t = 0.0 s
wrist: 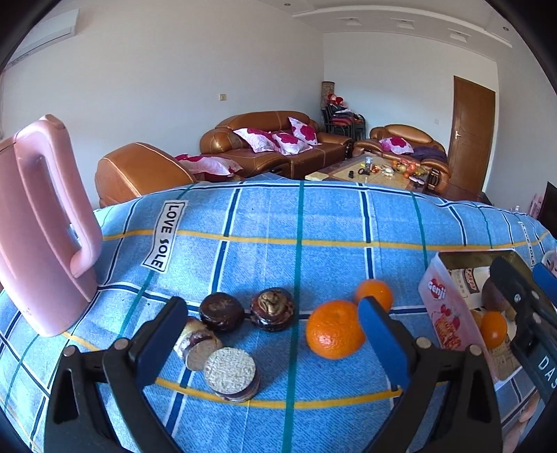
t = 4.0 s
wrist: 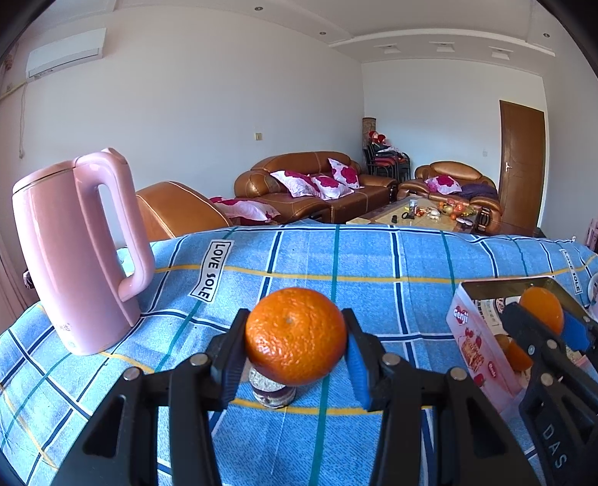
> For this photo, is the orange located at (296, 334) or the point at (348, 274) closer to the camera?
The orange located at (296, 334) is nearer.
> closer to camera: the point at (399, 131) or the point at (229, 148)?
That's the point at (229, 148).
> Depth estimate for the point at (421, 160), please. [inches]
Roughly 139.8 inches.
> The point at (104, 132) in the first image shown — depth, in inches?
Roughly 50.9 inches.
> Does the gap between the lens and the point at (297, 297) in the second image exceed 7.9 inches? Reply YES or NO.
NO.
